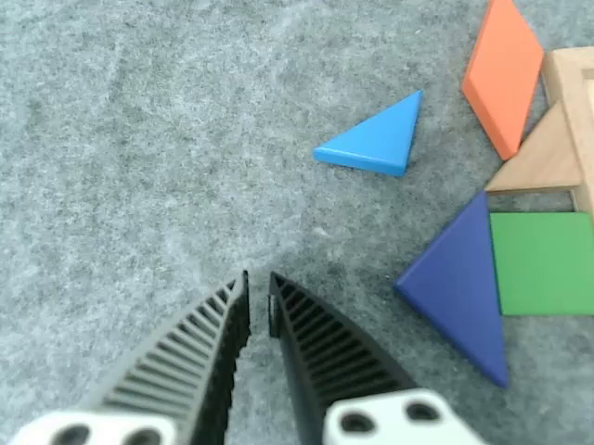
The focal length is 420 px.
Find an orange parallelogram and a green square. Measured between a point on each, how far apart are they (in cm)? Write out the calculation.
Orange parallelogram: at (504, 69), depth ≈ 16.1 cm
Green square: at (543, 262), depth ≈ 14.6 cm
Offset across the image ≈ 7.2 cm
Depth offset = 16.1 − 14.6 = 1.5 cm
Distance = √(offset across the image² + depth offset²) = √(7.2² + 1.5²) = 7.4 cm
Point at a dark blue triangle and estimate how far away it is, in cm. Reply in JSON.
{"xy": [461, 283], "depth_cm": 14.3}
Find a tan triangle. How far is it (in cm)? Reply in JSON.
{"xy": [543, 162], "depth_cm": 15.0}
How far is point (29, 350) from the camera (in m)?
0.153
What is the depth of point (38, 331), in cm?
15.4
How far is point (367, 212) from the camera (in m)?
0.160
